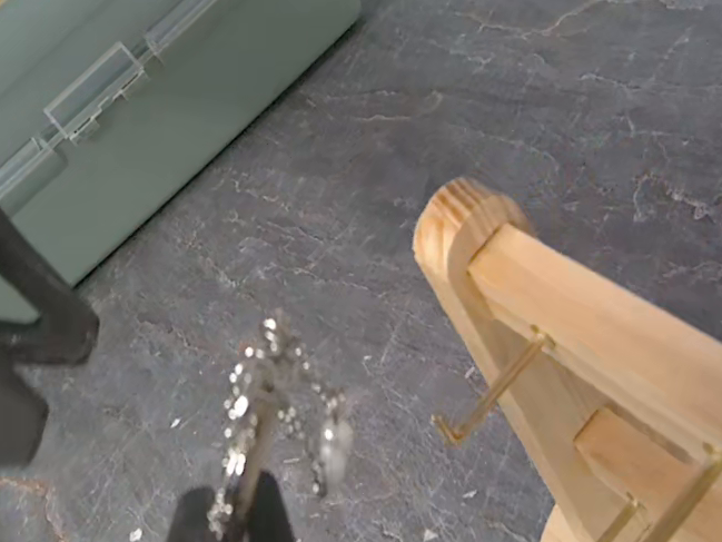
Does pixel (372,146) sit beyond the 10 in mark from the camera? yes
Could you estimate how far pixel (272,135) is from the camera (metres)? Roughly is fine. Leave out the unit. 0.57
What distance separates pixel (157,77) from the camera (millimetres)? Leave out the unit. 502
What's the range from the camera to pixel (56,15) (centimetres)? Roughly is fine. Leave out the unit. 46
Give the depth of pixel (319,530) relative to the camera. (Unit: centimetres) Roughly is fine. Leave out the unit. 39
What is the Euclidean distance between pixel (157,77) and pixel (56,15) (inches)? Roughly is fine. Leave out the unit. 3
